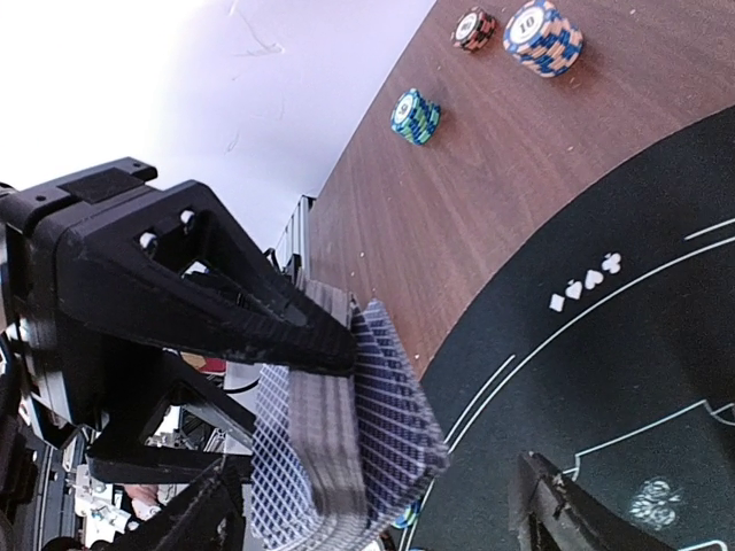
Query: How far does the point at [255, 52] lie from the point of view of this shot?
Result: roughly 42.6cm
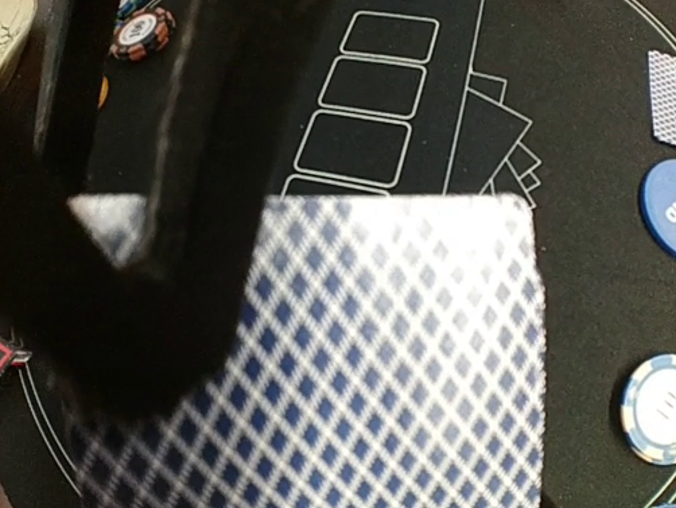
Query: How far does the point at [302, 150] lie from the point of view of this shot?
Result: roughly 19.8cm
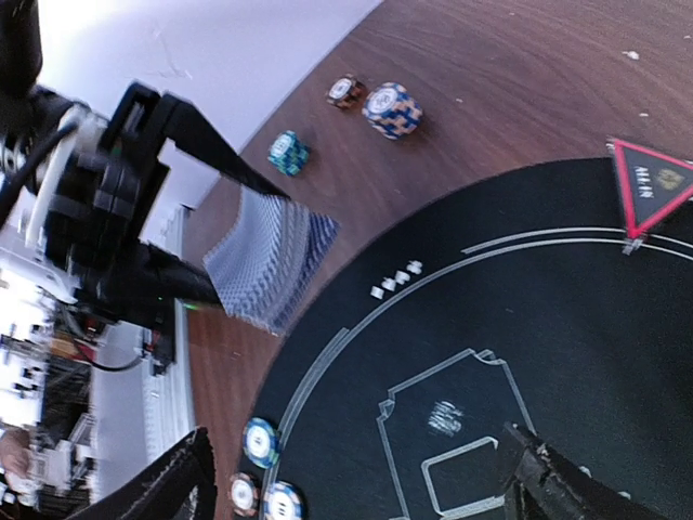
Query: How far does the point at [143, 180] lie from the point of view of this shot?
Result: roughly 15.3cm
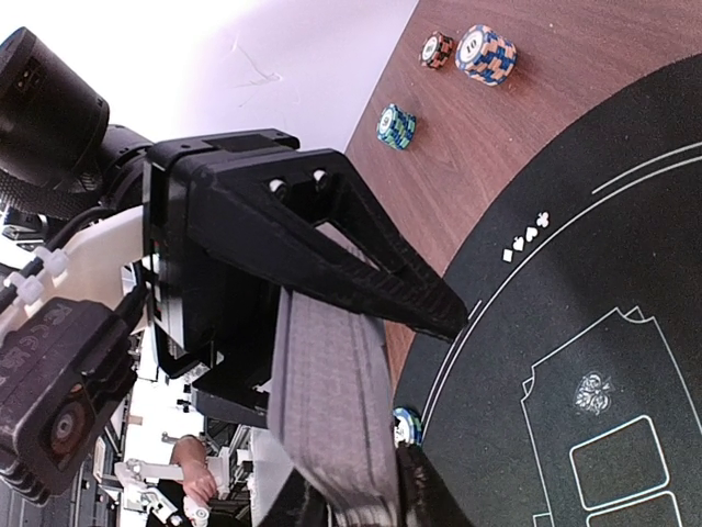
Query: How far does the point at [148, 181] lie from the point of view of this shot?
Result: roughly 10.0cm
